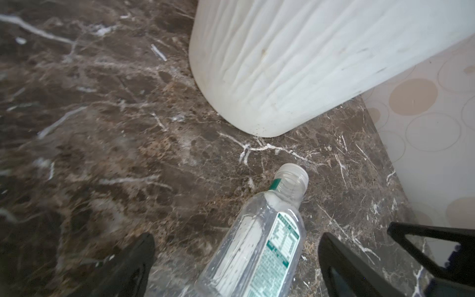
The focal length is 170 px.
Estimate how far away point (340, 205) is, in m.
0.30
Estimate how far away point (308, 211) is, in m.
0.26
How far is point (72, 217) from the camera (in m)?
0.13
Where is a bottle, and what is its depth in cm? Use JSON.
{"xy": [251, 266], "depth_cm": 12.5}
